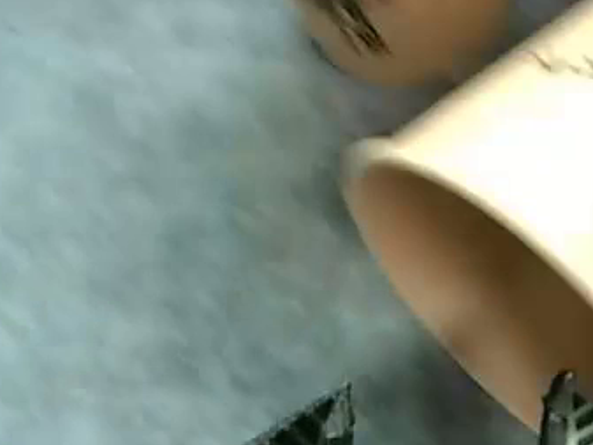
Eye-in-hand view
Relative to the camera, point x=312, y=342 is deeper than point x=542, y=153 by 8 centimeters.
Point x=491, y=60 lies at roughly 20 centimeters from the camera.
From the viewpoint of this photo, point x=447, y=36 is 19 centimeters away.
